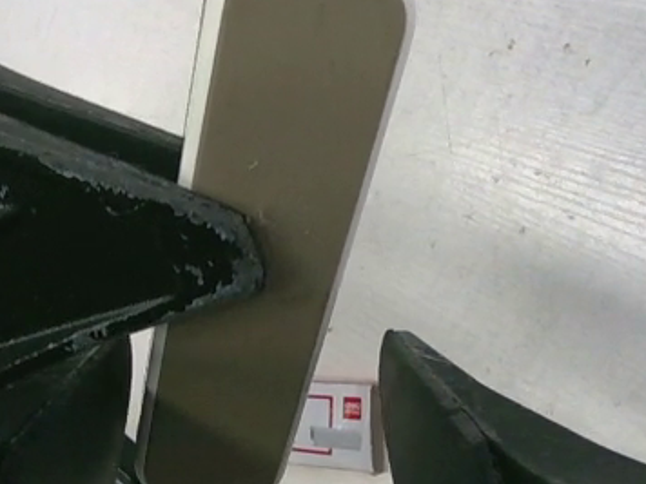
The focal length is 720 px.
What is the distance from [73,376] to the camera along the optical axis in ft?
0.351

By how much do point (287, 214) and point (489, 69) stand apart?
0.240m

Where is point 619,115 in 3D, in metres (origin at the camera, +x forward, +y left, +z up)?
(0.295, -0.118, 0.051)

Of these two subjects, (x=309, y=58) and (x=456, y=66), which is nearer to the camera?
(x=309, y=58)

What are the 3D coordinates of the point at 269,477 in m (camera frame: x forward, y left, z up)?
(0.132, 0.010, -0.044)

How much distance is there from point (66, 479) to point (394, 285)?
0.814ft

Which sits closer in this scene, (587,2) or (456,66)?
(587,2)

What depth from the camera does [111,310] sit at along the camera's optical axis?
109 millimetres

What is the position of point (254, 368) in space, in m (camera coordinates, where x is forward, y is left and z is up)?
(0.121, 0.012, -0.022)

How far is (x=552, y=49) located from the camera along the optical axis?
1.023 ft

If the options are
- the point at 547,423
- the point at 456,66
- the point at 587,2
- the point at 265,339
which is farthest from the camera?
the point at 456,66

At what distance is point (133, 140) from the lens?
0.111 meters

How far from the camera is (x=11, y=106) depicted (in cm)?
10.6

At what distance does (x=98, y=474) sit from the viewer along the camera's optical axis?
11.4cm

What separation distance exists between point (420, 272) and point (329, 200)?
0.734 ft

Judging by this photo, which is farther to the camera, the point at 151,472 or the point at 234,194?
the point at 151,472

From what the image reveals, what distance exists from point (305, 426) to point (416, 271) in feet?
0.291

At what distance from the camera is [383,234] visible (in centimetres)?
33.9

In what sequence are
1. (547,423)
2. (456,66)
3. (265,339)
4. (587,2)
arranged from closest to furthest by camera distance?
(547,423)
(265,339)
(587,2)
(456,66)

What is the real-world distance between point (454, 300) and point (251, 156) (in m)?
0.227

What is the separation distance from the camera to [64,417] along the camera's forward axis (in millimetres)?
95

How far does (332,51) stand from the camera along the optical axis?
9.9cm
